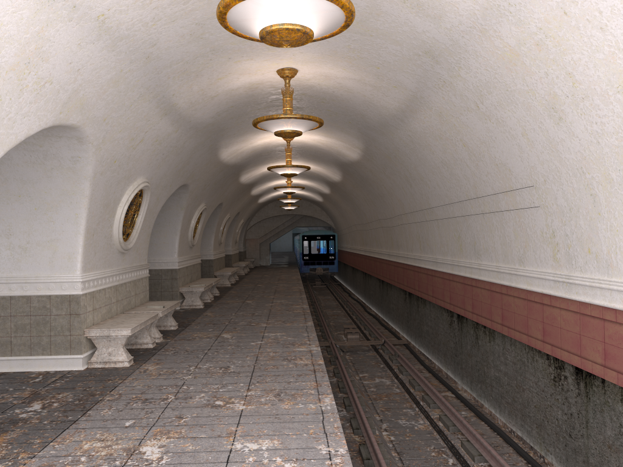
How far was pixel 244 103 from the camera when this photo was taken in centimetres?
890

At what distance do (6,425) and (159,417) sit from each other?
4.42 ft

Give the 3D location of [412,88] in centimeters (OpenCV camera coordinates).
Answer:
(130, -187, 695)

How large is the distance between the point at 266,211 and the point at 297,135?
2409cm

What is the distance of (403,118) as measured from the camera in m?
8.20

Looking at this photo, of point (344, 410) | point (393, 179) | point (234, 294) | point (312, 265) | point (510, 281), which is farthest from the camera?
point (312, 265)

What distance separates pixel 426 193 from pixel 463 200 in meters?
1.82

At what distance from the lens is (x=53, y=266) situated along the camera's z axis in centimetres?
697

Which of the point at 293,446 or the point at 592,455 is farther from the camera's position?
the point at 592,455

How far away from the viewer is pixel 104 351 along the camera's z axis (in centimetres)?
712

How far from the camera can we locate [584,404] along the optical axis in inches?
217

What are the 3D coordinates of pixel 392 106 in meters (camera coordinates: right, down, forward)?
(1.21, -1.89, 8.01)

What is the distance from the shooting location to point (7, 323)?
693 cm

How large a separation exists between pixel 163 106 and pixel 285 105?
1643 millimetres

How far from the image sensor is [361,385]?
399 inches

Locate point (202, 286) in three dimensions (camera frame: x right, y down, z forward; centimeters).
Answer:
(-270, 131, 1343)

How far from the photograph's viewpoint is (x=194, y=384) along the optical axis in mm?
6142

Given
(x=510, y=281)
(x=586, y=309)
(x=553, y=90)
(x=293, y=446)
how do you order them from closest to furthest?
(x=293, y=446), (x=553, y=90), (x=586, y=309), (x=510, y=281)

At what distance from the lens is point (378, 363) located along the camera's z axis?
38.9ft

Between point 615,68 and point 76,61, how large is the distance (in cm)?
435

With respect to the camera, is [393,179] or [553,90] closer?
[553,90]

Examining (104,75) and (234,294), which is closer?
(104,75)

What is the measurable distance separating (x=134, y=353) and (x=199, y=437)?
3.80 metres
